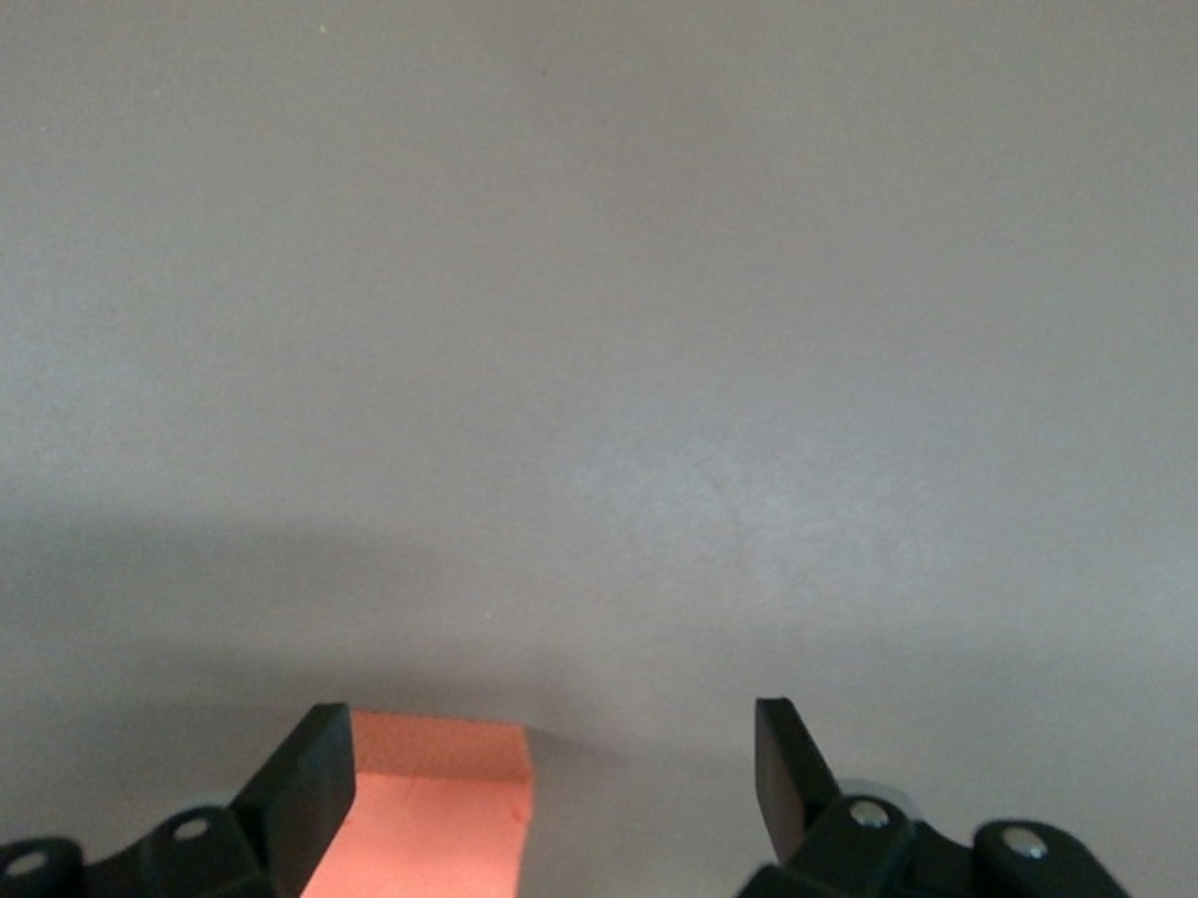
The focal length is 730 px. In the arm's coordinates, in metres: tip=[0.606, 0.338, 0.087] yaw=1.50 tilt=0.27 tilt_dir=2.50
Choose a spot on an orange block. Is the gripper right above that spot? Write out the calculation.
Orange block: pixel (435, 827)
Going straight down, the gripper lands at: (531, 650)
Offset right in the image ≈ -0.030 m
Offset up in the image ≈ -0.036 m
Image right, in the arm's axes = (cos(yaw), sin(yaw)) = (cos(1.50), sin(1.50)) = (0.071, 0.997)
Image up, in the arm's axes = (-sin(yaw), cos(yaw)) = (-0.997, 0.071)
Move = offset right * image right + offset up * image up = -0.030 * (0.071, 0.997) + (-0.036) * (-0.997, 0.071) = (0.034, -0.032) m
New position = tip + move = (0.606, 0.338) + (0.034, -0.032) = (0.640, 0.306) m
Length of the move = sqrt(0.034^2 + (-0.032)^2) = 0.047 m
Lined up (within 0.02 m)? 0.047 >= 0.02, so no
